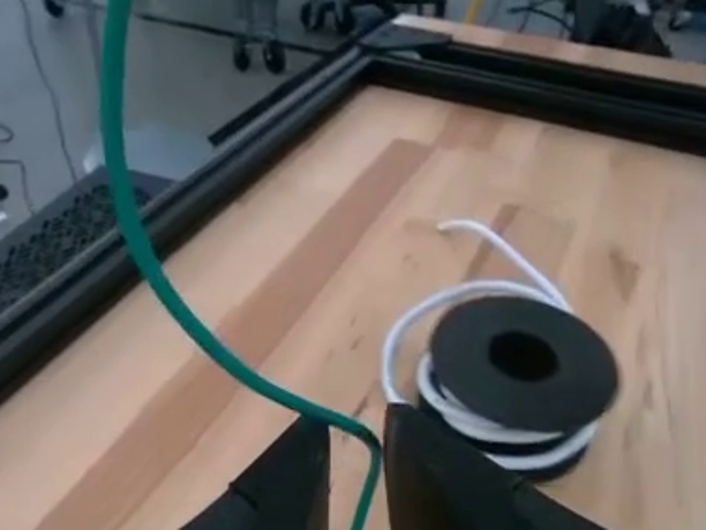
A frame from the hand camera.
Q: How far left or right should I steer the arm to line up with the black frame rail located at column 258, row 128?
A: left: 4 cm
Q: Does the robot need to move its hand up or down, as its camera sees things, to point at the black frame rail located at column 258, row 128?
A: up
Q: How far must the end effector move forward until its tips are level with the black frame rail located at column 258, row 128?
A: 30 cm
